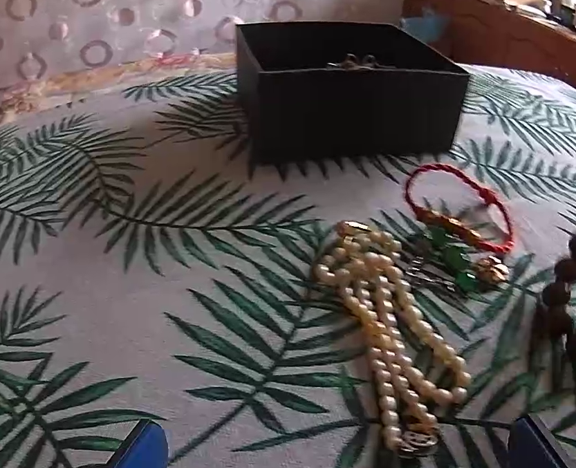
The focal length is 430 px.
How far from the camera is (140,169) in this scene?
246 millimetres

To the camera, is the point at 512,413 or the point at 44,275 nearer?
the point at 512,413

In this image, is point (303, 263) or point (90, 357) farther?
point (303, 263)

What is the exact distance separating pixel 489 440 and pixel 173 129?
0.866 ft

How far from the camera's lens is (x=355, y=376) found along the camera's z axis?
0.463ft

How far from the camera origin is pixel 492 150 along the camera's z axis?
27.1 cm

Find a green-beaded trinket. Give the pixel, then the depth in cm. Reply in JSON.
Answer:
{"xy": [454, 260], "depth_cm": 18.2}

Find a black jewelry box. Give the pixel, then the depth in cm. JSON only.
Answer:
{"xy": [350, 90], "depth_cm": 22.1}

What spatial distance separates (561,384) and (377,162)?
163 millimetres

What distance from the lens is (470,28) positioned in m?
1.638

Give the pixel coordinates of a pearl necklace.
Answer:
[395, 329]

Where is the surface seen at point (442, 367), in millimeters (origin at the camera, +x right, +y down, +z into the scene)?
(56, 48, 142)

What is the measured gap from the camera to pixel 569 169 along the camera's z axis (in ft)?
0.857

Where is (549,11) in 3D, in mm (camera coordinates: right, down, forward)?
(1079, -1037, 1422)

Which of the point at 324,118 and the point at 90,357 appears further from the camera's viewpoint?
the point at 324,118

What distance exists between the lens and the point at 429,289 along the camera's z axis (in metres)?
0.172

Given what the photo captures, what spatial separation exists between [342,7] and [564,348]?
7.243 feet

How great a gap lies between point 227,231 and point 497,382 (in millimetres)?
136

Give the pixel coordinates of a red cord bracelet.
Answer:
(461, 204)

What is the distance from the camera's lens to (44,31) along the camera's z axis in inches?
63.05

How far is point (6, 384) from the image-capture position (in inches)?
5.33
